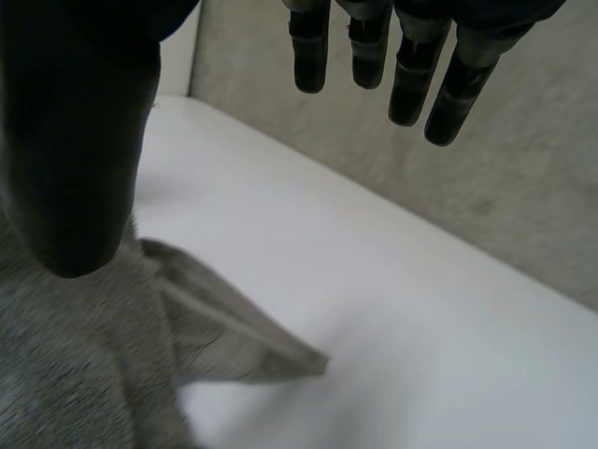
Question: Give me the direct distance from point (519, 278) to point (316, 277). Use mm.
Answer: about 371 millimetres

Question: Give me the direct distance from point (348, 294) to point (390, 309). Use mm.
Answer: about 50 millimetres

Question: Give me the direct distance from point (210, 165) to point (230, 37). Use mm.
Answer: about 428 millimetres

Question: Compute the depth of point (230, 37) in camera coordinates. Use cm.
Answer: about 87.6 centimetres

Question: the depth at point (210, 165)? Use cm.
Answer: about 62.2 centimetres

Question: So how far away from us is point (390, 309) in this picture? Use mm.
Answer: about 417 millimetres

